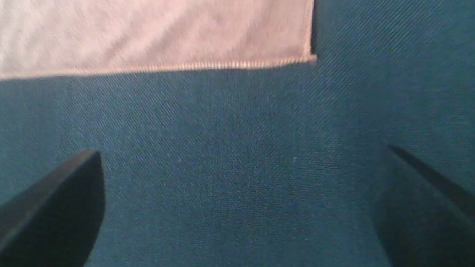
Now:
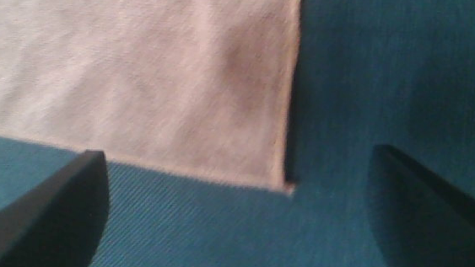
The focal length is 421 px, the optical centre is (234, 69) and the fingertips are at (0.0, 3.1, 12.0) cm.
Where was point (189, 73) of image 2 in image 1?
[250, 5]
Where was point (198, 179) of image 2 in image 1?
[254, 67]
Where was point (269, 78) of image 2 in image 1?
out of view
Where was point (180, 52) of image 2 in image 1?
out of view
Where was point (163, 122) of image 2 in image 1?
[231, 36]
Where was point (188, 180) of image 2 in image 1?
[247, 70]
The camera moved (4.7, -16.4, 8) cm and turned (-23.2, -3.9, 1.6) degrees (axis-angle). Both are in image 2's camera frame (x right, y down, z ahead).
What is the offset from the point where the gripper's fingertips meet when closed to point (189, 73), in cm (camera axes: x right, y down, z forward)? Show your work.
Match in image 1: (250, 5)
Lens distortion: small
Without the rotation = (250, 5) rotated by (23.2, 3.9, -1.6) degrees = (279, -194)
Shift in y = -194 − 73 = -267 px
Pixels from centre = -194 − 69 = -263 px
Depth = (focal length × move down − pixels from centre × move ahead) ÷ shift = (421 × (-16.4) − (-263) × 8) ÷ (-267) = (-6904.4 − (-2104)) ÷ (-267) = -4800.4 ÷ (-267) = 18.0 cm
Right of the camera = (x − centre x) × depth ÷ focal length = (189 − 234) × 18.0 ÷ 421 = -1.9 cm
Down from the camera = (y − centre y) × depth ÷ focal length = (73 − 69) × 18.0 ÷ 421 = 0.2 cm
Offset = (right, down, depth) − fingertips = (-1.9, 0.2, 18.0) − (0.0, 3.1, 12.0) = (-1.9, -2.9, 6.0) cm
Would the fingertips close on that exact spot? no
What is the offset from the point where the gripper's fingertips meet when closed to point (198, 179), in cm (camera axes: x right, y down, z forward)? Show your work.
Match in image 1: (254, 67)
Lens distortion: small
Without the rotation = (254, 67) rotated by (23.2, 3.9, -1.6) degrees = (284, -116)
Shift in y = -116 − 179 = -295 px
Pixels from centre = -116 − 69 = -185 px
Depth = (focal length × move down − pixels from centre × move ahead) ÷ shift = (421 × (-16.4) − (-185) × 8) ÷ (-295) = (-6904.4 − (-1480)) ÷ (-295) = -5424.4 ÷ (-295) = 18.4 cm
Right of the camera = (x − centre x) × depth ÷ focal length = (198 − 234) × 18.4 ÷ 421 = -1.6 cm
Down from the camera = (y − centre y) × depth ÷ focal length = (179 − 69) × 18.4 ÷ 421 = 4.8 cm
Offset = (right, down, depth) − fingertips = (-1.6, 4.8, 18.4) − (0.0, 3.1, 12.0) = (-1.6, 1.7, 6.4) cm
Would the fingertips close on that exact spot? no
